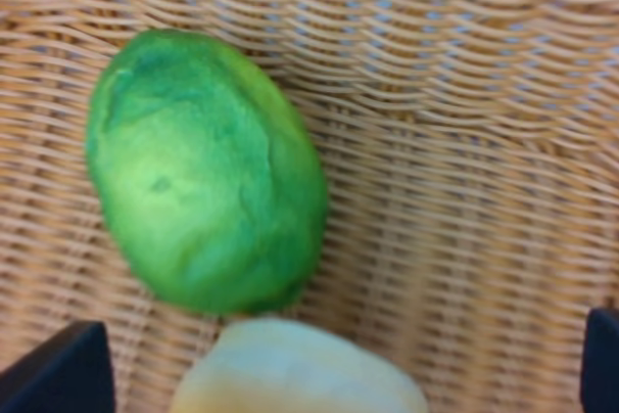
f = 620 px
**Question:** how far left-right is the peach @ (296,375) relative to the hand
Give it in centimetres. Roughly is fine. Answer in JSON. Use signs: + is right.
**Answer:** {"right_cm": -1}

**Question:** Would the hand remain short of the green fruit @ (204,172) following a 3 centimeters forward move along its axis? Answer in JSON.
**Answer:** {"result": true}

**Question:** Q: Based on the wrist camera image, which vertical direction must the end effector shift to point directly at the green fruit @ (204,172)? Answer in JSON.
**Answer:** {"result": "up"}

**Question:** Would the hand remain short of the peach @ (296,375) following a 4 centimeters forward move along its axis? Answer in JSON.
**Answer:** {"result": false}

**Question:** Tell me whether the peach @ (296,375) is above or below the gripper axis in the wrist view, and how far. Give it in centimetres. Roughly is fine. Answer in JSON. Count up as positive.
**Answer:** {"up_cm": -3}

